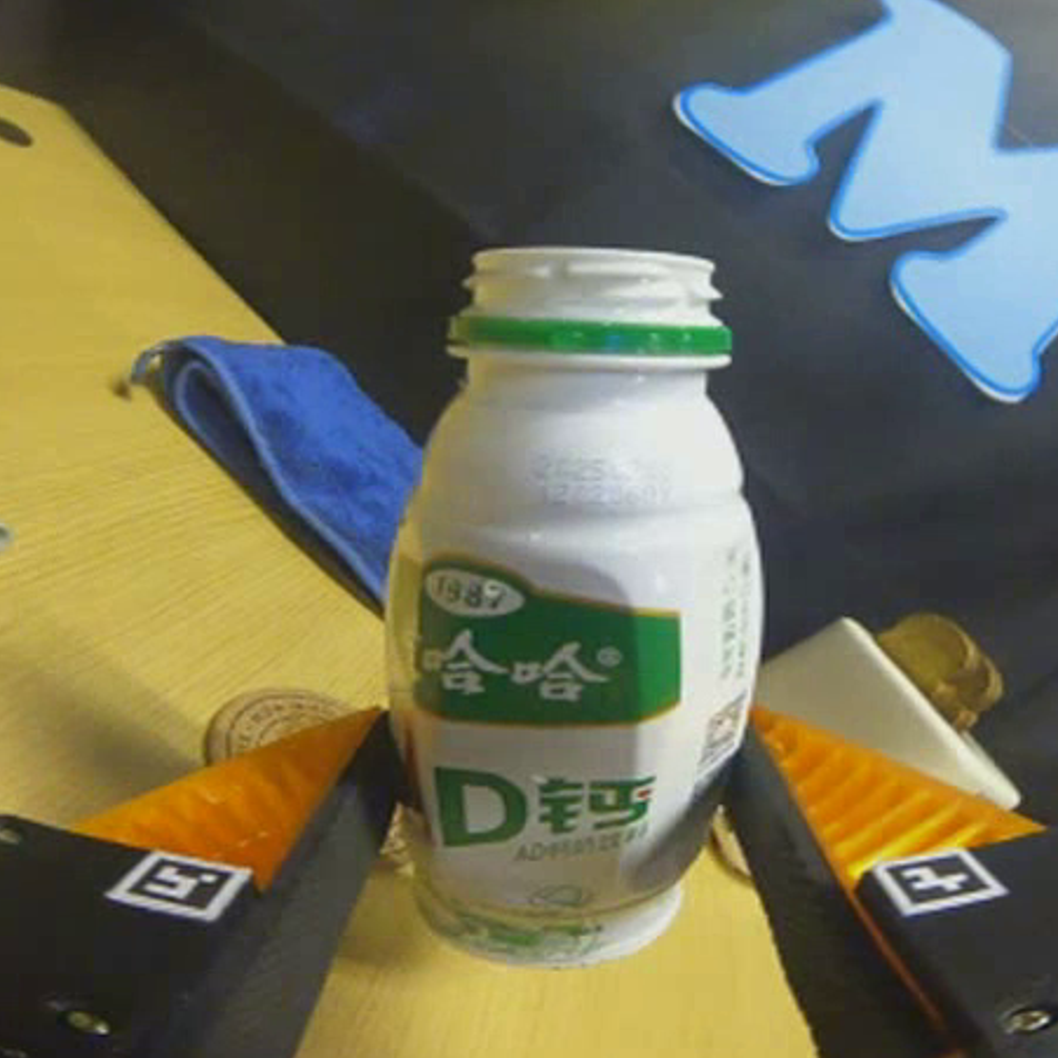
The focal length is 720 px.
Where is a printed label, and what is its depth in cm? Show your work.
Pixel: (543, 679)
Endpoints: (415, 637), (679, 655)
Apparent size = sqrt((679 - 415)^2 + (655 - 637)^2) = 265 px
Actual size: about 3.9 cm
Depth = focal length * actual size / apparent size = 720 * 3.9 / 265 = 10.6 cm
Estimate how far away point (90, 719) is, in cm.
17.1
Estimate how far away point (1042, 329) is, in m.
0.43
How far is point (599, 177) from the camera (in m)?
0.47
